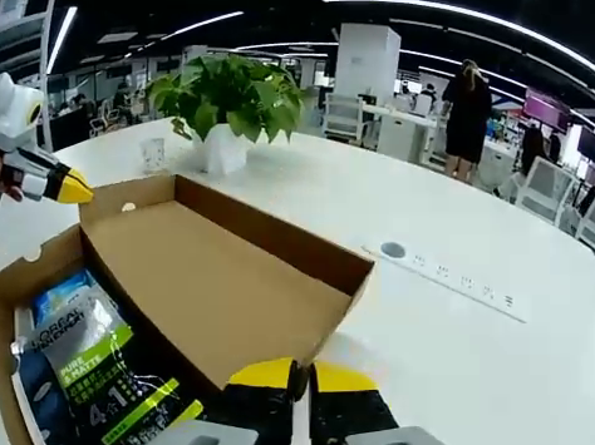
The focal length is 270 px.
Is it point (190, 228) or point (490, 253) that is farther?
point (490, 253)

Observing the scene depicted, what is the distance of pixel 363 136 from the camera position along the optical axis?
314.0 cm

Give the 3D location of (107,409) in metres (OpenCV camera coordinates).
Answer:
(-0.121, 0.115, 0.103)

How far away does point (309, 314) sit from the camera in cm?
19.3

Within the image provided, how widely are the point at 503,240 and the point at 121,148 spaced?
1.29 meters

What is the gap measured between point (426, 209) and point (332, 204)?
225 mm

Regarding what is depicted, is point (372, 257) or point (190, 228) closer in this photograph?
point (190, 228)

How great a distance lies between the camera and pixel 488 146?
222.3 cm

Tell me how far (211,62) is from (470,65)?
2.58 m

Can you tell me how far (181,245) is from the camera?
248 mm

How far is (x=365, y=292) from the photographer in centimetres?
31.7

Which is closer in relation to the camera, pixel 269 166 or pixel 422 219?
pixel 422 219

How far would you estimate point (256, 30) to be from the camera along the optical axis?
4.96m

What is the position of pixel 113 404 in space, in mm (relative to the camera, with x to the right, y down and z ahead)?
(-117, 113, 107)

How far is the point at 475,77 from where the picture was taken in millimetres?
1806

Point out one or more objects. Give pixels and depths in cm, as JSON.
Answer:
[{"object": "round grommet", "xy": [392, 252], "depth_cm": 39.7}]

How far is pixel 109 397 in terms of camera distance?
0.11m

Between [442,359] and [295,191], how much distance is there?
0.43 m
